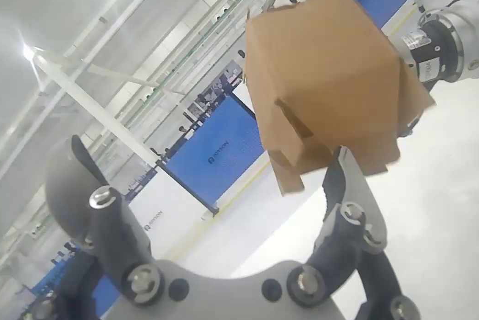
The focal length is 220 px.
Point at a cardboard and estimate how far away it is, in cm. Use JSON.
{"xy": [327, 81], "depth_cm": 13.6}
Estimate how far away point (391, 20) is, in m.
2.995
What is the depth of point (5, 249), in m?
4.596
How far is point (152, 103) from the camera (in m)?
5.528
